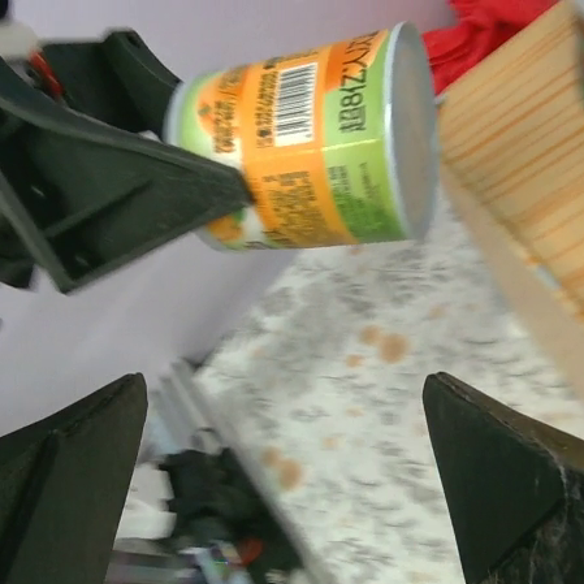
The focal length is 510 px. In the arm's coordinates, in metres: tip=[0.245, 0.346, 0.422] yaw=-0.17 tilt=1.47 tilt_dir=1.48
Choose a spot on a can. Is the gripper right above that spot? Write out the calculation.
Can: at (328, 126)
Where the gripper would land: (562, 552)
Error right in the picture ≈ 0.029 m, ignoring height (the point only appears left of the landing spot because of the viewpoint)
Error up in the picture ≈ 0.073 m
Picture right, in the arm's axes = (cos(yaw), sin(yaw)) = (cos(-0.17), sin(-0.17)) = (0.986, -0.169)
Picture up, in the arm's axes = (-sin(yaw), cos(yaw)) = (0.169, 0.986)
Move = error right × picture right + error up × picture up = 0.029 × (0.986, -0.169) + 0.073 × (0.169, 0.986) = (0.041, 0.067) m
Target = tip + move = (0.245, 0.346) + (0.041, 0.067) = (0.286, 0.413) m
Length of the move = √(0.041² + 0.067²) = 0.079 m
Lined up (within 0.02 m)? 0.079 ≥ 0.02, so no
